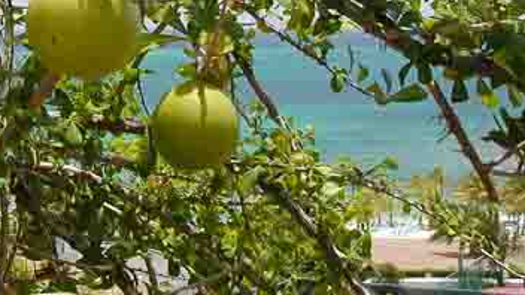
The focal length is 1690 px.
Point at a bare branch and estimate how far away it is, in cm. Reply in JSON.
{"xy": [463, 140], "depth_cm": 273.7}
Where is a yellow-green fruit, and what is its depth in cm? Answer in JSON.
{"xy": [82, 21], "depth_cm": 199.5}
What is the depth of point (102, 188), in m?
3.400
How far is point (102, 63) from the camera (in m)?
2.016
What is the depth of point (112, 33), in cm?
201.0
